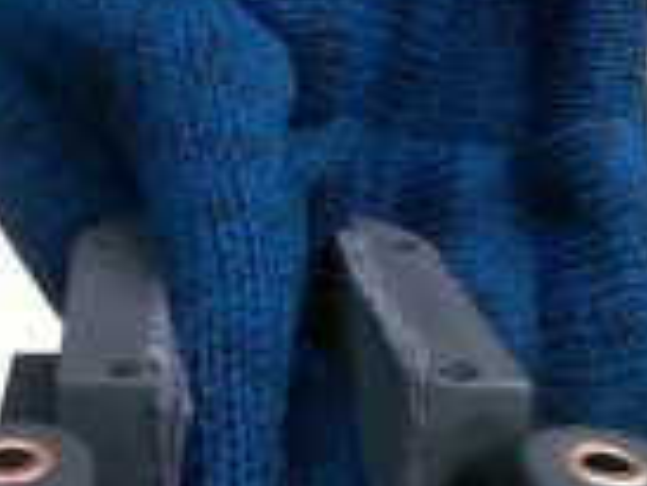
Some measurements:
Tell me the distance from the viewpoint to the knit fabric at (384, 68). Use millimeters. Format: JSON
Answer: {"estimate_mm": 116}
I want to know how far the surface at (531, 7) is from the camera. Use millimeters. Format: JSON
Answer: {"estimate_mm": 128}
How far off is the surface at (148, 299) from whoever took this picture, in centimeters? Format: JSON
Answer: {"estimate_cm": 8.9}
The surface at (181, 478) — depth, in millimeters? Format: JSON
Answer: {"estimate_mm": 86}
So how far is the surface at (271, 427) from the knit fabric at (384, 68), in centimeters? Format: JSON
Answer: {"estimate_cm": 4.6}
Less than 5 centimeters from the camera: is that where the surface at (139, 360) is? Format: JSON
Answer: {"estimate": false}
